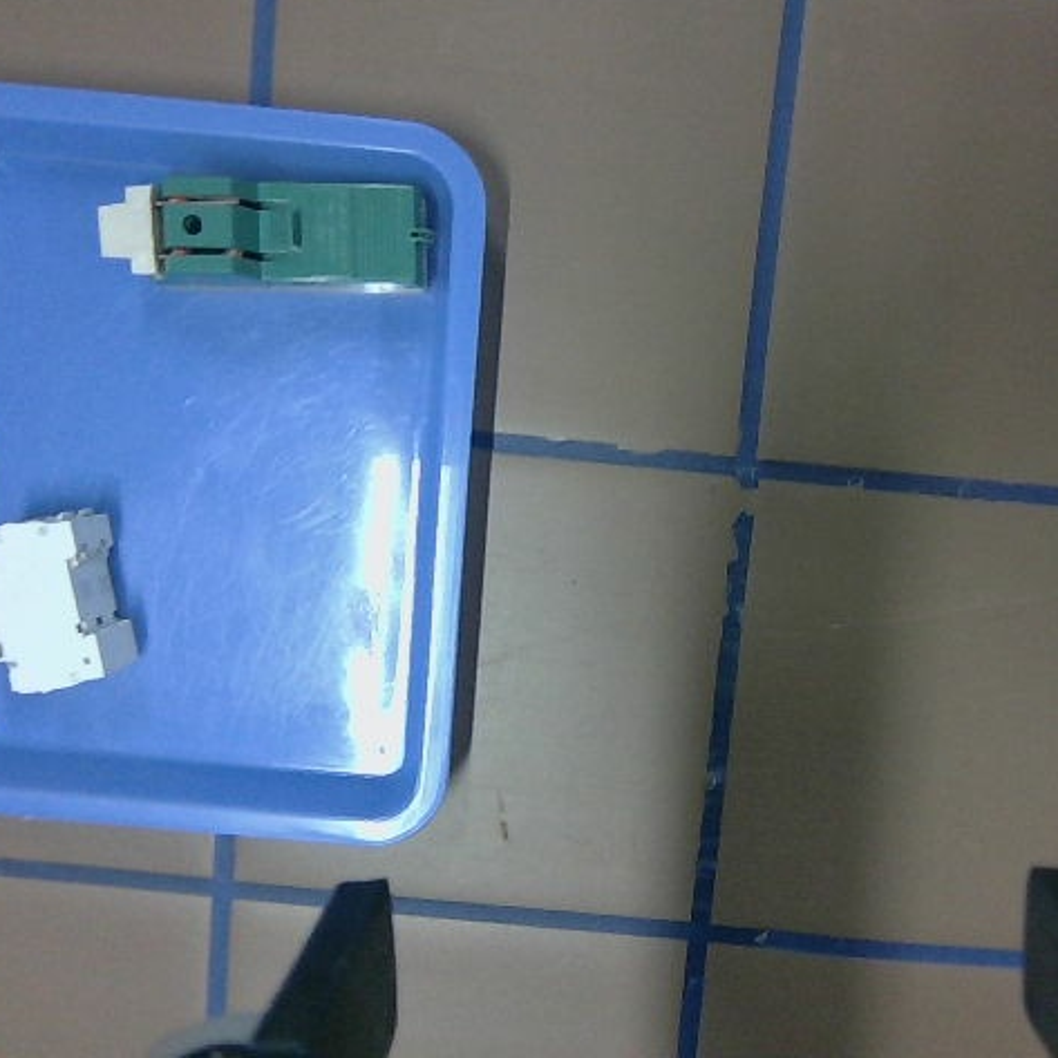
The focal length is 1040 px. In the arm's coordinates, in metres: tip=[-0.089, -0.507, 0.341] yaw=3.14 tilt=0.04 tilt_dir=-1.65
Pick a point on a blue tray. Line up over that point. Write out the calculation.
Blue tray: at (269, 437)
Spot straight below the gripper: (650, 591)
Error right in the picture ≈ -0.179 m
Error up in the picture ≈ 0.079 m
Picture right, in the arm's axes = (cos(yaw), sin(yaw)) = (cos(3.14), sin(3.14)) = (-1.000, 0.002)
Picture up, in the arm's axes = (-sin(yaw), cos(yaw)) = (-0.002, -1.000)
Move = error right × picture right + error up × picture up = -0.179 × (-1.000, 0.002) + 0.079 × (-0.002, -1.000) = (0.179, -0.079) m
Target = tip + move = (-0.089, -0.507) + (0.179, -0.079) = (0.090, -0.586) m
Distance to move = √(0.179² + (-0.079)²) = 0.196 m
Already lined up (within 0.02 m)? 0.196 ≥ 0.02, so no
